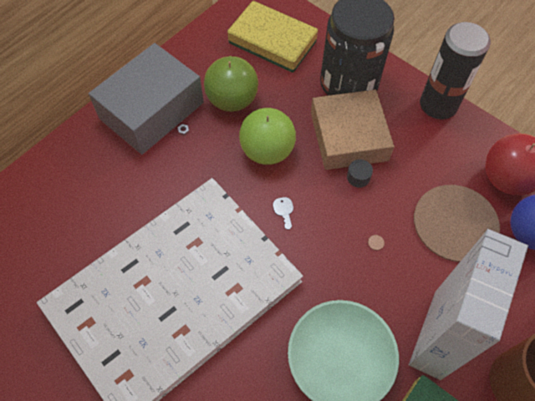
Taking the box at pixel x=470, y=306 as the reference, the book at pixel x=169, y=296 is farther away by 163 millimeters.
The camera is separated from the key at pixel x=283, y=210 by 712 millimeters.
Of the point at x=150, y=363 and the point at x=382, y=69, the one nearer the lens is the point at x=150, y=363.
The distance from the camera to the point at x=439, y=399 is 583 millimeters.
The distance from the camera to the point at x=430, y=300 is 663 millimeters.
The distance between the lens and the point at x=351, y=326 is 642 millimeters.
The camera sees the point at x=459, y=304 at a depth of 491 millimeters.
